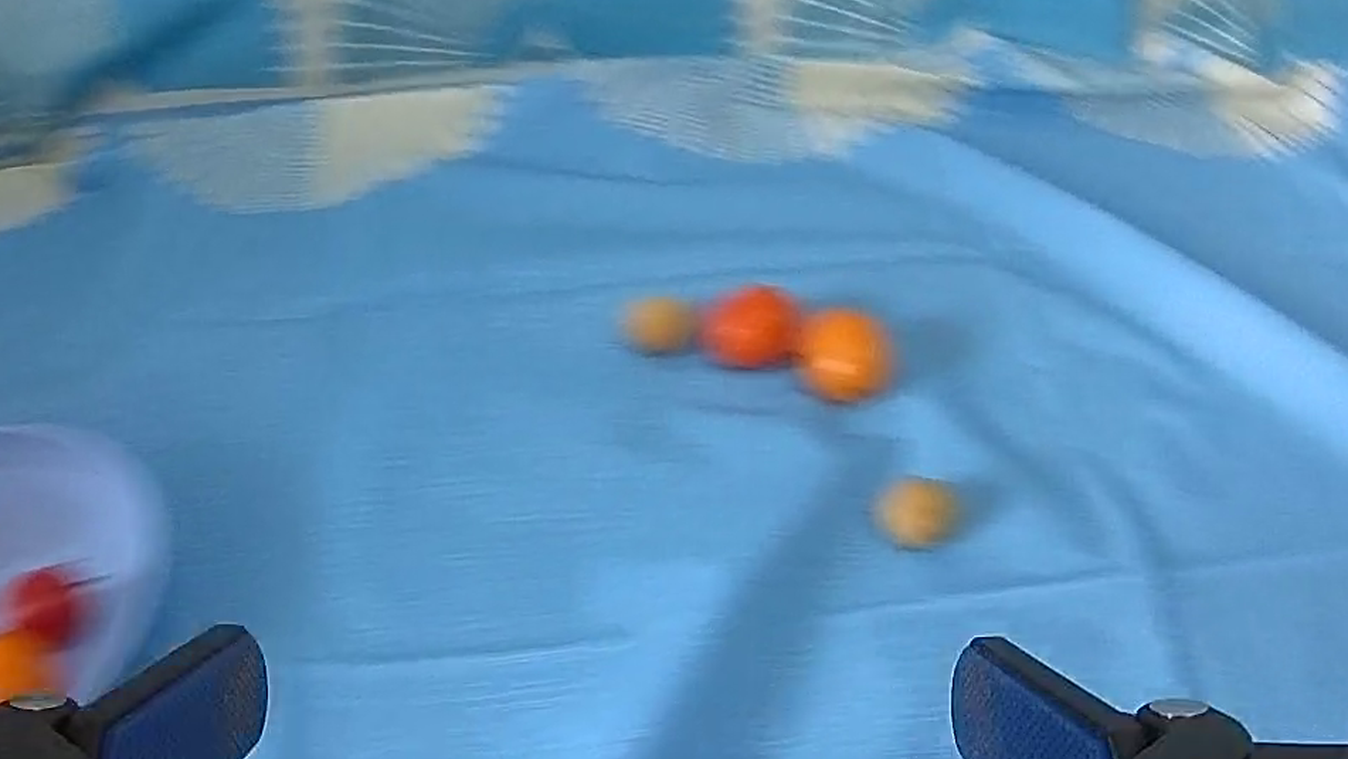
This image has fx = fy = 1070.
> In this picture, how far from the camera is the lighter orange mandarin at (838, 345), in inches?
16.8 inches
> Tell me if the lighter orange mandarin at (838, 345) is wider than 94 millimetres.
Nope
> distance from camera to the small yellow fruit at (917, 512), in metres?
0.364 metres
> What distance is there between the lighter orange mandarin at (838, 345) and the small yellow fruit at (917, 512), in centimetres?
8.9 centimetres
